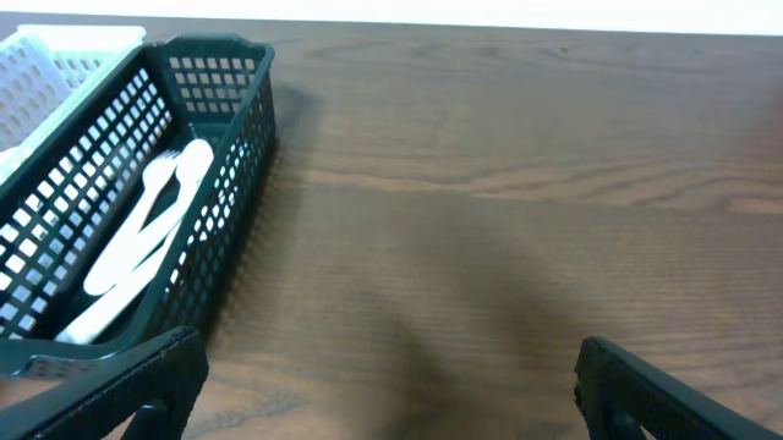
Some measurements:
gripper move toward the black basket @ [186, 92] (inches; count right and down and forward as positive)	-7.9, -0.9, 13.0
